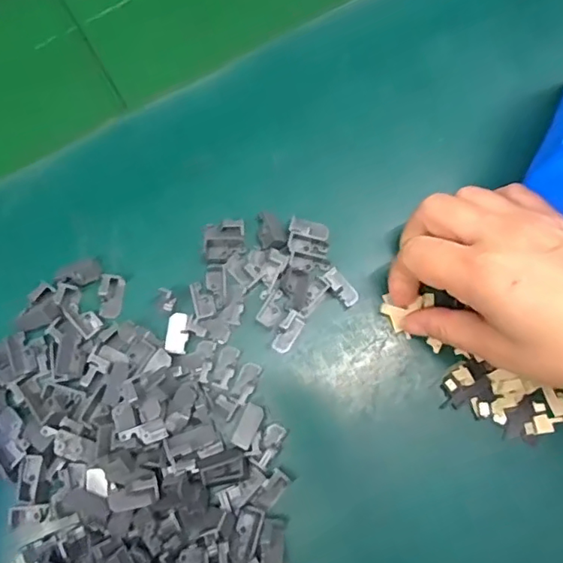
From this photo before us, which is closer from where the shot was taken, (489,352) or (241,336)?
(489,352)

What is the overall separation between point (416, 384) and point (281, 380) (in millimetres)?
69

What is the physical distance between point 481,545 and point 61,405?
0.216 metres

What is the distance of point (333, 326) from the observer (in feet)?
0.950

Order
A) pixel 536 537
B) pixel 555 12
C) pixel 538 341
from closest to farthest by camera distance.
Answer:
pixel 538 341 → pixel 536 537 → pixel 555 12

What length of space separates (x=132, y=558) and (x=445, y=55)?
0.326 m

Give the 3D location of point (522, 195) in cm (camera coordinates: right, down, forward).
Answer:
(11.9, -4.3, 27.3)

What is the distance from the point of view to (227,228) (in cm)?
29.5

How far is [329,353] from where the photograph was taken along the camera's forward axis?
286 millimetres

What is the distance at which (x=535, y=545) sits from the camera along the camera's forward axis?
0.882 feet

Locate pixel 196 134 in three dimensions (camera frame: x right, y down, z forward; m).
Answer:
(-0.048, -0.082, 0.309)

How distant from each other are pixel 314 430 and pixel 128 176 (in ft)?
0.551

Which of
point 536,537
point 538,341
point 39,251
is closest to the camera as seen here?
point 538,341

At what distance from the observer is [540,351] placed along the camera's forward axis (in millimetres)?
227

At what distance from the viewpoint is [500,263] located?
0.226 meters

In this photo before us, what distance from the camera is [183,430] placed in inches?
10.42

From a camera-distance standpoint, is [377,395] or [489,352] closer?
[489,352]

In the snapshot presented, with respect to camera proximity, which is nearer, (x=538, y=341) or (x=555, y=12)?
(x=538, y=341)

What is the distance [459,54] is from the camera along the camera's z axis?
0.340 meters

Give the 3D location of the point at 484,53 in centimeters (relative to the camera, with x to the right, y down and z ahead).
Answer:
(12.5, -14.1, 34.1)

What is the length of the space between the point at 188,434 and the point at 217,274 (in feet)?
0.269

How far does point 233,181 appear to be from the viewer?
12.22 inches

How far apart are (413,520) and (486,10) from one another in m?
0.305
